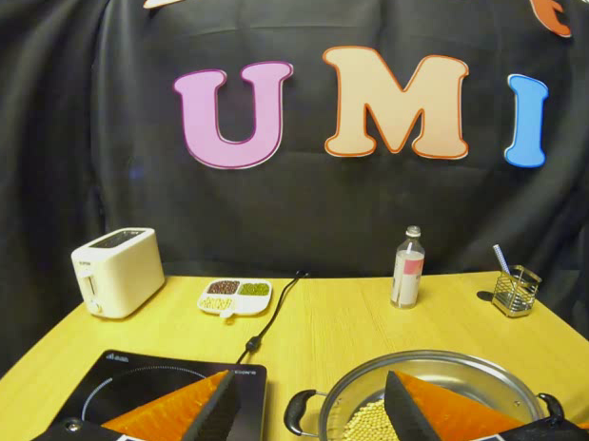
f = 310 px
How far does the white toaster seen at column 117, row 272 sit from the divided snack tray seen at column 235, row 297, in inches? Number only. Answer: 10.2
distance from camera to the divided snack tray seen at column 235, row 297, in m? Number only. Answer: 0.628
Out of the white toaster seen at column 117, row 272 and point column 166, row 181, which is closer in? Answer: white toaster seen at column 117, row 272
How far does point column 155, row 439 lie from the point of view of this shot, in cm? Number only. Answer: 7.1
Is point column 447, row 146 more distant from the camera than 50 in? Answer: No.
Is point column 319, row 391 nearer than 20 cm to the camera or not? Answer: No.
